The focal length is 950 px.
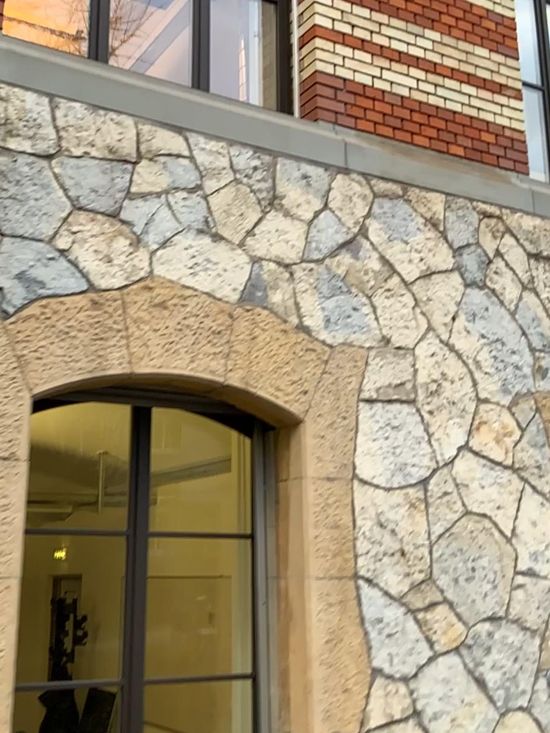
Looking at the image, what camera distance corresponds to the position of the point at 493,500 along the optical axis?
197 inches

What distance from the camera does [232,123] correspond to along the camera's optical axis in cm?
461

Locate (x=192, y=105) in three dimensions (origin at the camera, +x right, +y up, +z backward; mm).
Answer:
(-400, 1264, -4534)

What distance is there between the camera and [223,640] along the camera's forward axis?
4998 millimetres

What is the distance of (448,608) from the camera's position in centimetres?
471

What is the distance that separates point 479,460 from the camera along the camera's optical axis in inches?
197

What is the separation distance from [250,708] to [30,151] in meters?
2.84

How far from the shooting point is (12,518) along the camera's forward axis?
3675mm

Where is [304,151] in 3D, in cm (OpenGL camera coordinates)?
(15, 110, -479)

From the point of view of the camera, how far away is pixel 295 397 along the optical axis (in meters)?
4.45

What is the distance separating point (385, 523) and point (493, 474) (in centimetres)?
76

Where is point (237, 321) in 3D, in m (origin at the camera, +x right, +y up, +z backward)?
(-0.17, 0.21, -4.38)

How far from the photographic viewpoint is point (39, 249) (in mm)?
3949

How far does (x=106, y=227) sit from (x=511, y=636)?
2824mm

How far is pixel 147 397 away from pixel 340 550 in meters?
1.11

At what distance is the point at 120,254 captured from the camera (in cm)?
416
